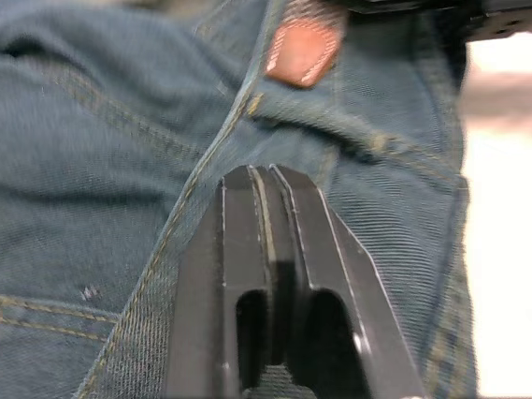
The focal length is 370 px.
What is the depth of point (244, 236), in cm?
6.4
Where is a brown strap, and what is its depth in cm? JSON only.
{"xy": [308, 38], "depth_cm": 15.4}
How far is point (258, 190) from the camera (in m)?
0.07
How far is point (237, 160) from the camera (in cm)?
11.2
